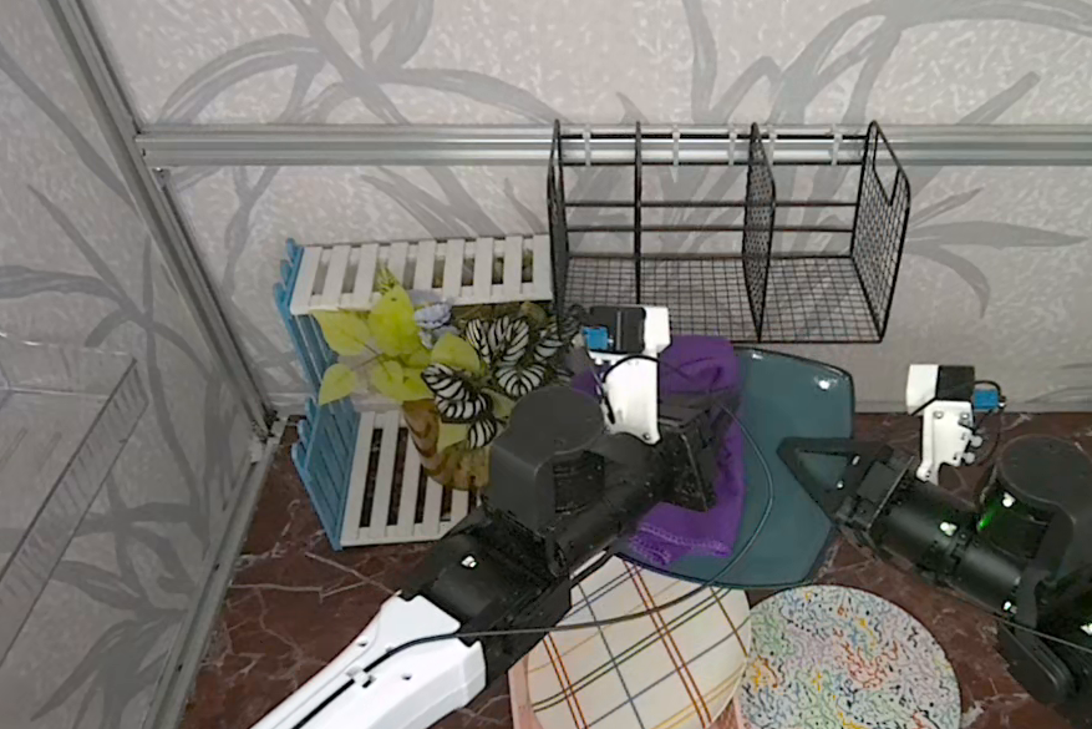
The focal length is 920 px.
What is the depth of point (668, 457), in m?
0.62
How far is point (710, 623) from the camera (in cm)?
94.6
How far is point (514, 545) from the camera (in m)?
0.57
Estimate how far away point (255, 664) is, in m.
0.99
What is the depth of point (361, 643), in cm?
50.6
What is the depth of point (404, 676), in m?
0.49
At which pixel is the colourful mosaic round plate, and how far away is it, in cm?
(852, 698), 95.9 cm
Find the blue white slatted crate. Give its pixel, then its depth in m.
(353, 462), 1.152 m
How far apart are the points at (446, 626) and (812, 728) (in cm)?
53.2
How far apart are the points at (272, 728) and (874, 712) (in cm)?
65.3
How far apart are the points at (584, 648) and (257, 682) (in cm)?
35.2
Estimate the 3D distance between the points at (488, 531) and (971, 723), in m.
0.61
